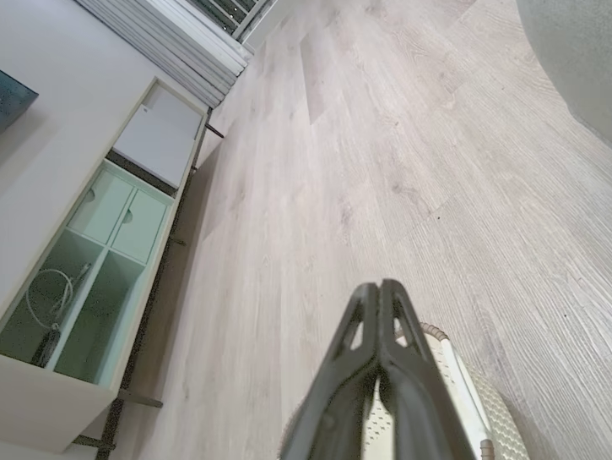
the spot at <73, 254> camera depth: 1.61 m
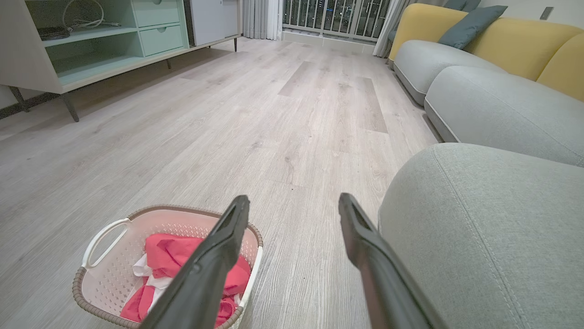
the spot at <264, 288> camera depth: 0.54 m
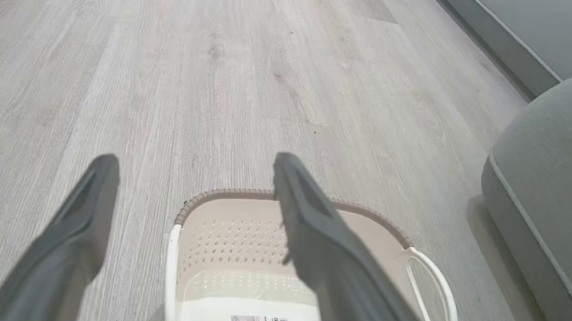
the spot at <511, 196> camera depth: 0.72 m
